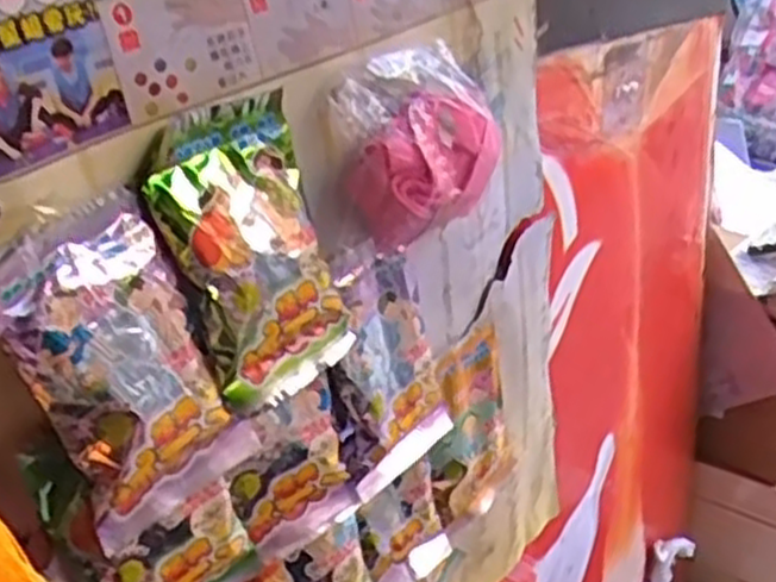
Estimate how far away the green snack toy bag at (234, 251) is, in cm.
35.3
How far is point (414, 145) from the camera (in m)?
0.382
